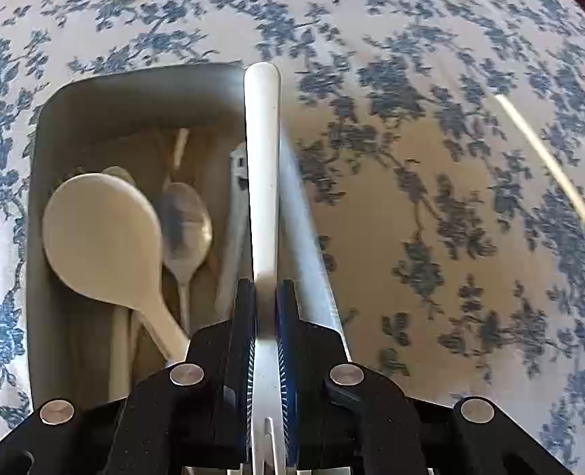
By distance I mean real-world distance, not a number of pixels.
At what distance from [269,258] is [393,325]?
12.9 centimetres

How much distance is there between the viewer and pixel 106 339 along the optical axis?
0.191 metres

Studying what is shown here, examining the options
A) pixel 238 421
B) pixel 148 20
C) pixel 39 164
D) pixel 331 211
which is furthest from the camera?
pixel 148 20

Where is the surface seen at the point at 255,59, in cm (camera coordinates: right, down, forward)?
(-2.6, -12.8, 28.4)

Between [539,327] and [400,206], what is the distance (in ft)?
0.408

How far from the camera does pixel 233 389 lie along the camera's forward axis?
7.5cm

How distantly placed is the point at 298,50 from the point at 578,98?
0.298m

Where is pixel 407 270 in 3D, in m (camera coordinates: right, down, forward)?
(0.066, 0.020, 0.236)

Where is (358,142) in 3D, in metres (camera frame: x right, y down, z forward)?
(0.044, -0.061, 0.268)

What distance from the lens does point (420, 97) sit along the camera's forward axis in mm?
296

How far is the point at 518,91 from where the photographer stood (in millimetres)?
325

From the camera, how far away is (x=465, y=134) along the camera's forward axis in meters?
0.288

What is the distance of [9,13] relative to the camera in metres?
0.273

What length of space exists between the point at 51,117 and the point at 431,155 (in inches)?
9.31

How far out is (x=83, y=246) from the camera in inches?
6.89

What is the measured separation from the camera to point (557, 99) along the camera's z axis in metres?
0.334

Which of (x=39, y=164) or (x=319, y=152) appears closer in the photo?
(x=39, y=164)

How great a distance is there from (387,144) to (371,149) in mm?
13

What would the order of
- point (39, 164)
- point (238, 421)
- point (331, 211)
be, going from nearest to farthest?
point (238, 421), point (39, 164), point (331, 211)

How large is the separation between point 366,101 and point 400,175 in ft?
0.207

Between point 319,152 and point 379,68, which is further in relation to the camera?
point 379,68

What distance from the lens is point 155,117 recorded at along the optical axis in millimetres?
228

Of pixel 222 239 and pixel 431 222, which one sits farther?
pixel 431 222
